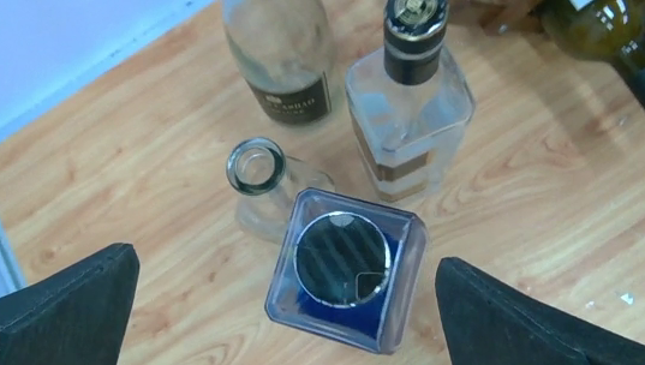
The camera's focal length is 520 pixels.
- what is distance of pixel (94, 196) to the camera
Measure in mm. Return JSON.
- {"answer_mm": 536}
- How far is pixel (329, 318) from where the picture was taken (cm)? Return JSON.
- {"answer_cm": 20}
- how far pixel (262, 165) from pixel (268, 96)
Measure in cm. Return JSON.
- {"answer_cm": 19}
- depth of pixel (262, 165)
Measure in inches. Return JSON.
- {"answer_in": 10}
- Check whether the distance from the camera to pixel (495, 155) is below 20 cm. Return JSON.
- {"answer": false}
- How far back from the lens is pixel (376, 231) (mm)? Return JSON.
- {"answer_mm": 206}
